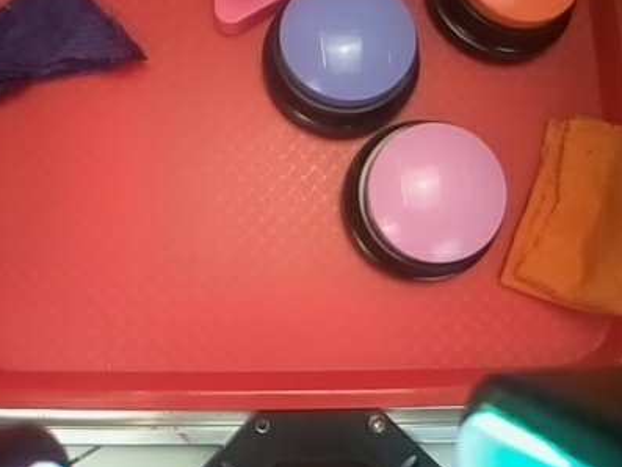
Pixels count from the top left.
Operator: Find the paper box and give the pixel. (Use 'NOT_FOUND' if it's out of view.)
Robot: NOT_FOUND
Operator: How far is pixel x=425, y=96 from me, looking through this camera? Reply in plain English.
Robot: Depth: 0.303 m.
Operator: What is the distance between the camera and the purple rag at x=27, y=36? Reply in plain English. (Use 'NOT_FOUND' if it's out of view.)
Robot: Approximately 0.276 m.
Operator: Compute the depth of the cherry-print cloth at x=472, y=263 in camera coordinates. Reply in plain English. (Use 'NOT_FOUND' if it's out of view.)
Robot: NOT_FOUND
Operator: Locate the lavender-blue button and estimate the distance from the camera (m). (Use 'NOT_FOUND' if it's out of view.)
Robot: x=347, y=41, 0.269 m
Operator: i need the depth for the orange cloth at x=602, y=213
Reply in plain English. (Use 'NOT_FOUND' if it's out of view.)
Robot: The orange cloth at x=602, y=213 sits about 0.285 m away.
Operator: depth of the red tray at x=144, y=295
Reply in plain English. (Use 'NOT_FOUND' if it's out of view.)
Robot: About 0.276 m from the camera.
